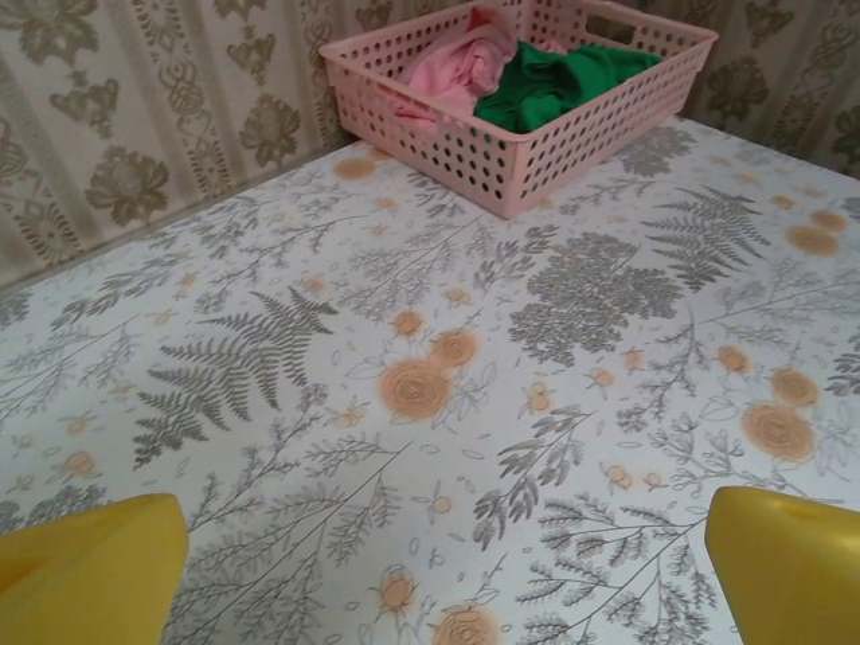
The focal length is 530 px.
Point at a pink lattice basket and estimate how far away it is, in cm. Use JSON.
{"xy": [505, 171], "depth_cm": 40.9}
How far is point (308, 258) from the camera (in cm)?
41.4
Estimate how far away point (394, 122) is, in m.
0.476
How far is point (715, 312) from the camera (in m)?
0.379
